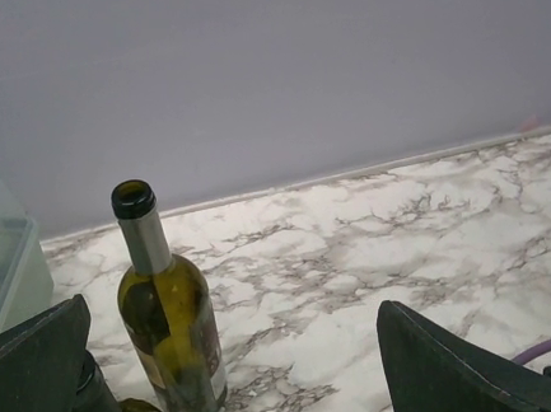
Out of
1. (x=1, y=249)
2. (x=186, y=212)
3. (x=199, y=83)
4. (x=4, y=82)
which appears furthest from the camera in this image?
(x=186, y=212)

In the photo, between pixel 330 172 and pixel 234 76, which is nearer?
pixel 234 76

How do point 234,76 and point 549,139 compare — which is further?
point 549,139

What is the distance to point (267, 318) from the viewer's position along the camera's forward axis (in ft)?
1.952

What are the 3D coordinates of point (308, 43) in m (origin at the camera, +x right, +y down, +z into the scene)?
(0.041, -0.203, 0.650)

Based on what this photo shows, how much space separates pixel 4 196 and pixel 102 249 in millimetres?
183

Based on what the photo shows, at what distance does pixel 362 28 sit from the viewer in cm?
65.8

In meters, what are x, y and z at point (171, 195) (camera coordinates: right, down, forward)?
(-0.154, -0.015, 0.733)

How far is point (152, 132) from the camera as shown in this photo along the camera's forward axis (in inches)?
25.97

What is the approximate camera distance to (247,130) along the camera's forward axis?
703mm

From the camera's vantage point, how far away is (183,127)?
67.0 centimetres

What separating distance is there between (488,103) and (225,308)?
1.730 ft

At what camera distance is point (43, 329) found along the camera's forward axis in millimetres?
113

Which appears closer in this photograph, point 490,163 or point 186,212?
point 186,212

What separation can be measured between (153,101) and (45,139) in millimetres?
143

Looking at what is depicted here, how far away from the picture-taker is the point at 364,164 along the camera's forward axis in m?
0.807

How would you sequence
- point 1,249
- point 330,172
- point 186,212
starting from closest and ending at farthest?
1. point 1,249
2. point 186,212
3. point 330,172

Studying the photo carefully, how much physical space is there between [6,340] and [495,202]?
736mm

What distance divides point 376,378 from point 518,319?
0.192 m

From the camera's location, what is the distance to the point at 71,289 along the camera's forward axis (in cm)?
63.5

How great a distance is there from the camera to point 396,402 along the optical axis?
127 mm

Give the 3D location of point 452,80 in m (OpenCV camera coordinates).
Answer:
(0.258, -0.182, 0.757)

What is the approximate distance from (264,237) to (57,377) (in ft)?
1.901
